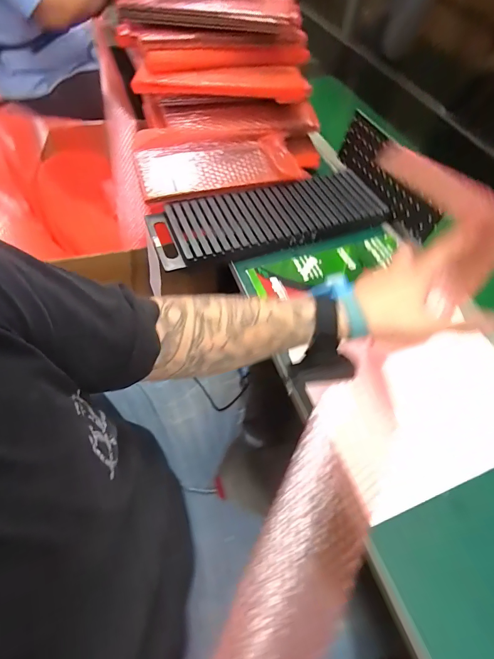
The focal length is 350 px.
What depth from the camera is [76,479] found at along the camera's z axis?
8.17 inches

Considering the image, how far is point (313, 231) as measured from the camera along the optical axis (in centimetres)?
59.8

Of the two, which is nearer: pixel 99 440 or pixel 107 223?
pixel 99 440

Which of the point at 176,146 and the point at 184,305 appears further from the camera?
the point at 176,146

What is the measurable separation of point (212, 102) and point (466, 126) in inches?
25.91

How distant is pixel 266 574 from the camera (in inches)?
13.29

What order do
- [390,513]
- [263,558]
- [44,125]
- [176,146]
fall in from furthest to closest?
[44,125], [176,146], [390,513], [263,558]

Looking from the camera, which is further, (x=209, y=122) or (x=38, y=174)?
(x=38, y=174)

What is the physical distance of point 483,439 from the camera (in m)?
0.43

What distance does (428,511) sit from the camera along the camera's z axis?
1.316 ft

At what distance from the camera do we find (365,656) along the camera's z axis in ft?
1.48

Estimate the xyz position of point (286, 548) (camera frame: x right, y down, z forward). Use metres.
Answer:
(0.039, 0.216, 0.344)

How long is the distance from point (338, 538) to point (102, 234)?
1.14 m

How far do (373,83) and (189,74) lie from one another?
834 mm

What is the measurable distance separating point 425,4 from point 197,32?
924mm

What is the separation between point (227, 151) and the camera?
0.64 m

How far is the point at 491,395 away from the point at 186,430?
431mm

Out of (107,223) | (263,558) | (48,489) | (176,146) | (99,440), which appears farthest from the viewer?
(107,223)

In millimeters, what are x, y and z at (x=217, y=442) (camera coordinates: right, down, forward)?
(-50, 189, 582)

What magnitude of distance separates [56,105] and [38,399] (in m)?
1.42

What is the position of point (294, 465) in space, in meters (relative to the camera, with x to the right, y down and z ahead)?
(0.051, 0.144, 0.369)

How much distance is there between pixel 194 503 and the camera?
0.47 m

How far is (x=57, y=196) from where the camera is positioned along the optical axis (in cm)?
106.9
